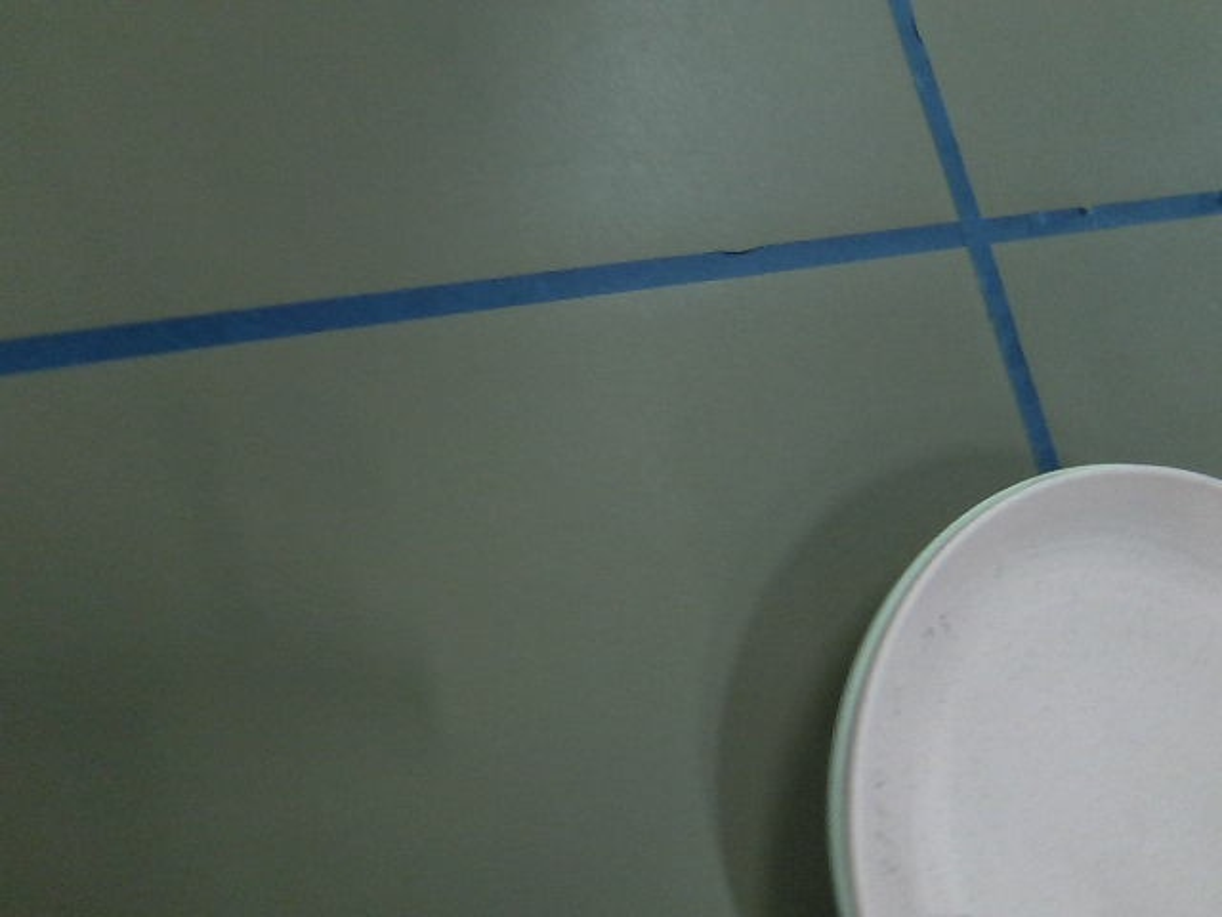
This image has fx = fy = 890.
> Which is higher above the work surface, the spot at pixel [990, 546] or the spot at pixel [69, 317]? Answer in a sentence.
The spot at pixel [990, 546] is higher.
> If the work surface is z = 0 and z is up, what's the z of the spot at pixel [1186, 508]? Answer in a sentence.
Its height is 1.1 inches.
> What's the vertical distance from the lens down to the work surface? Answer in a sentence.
The camera is at 10.5 inches.
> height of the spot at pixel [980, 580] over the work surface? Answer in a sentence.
It's 0.8 inches up.
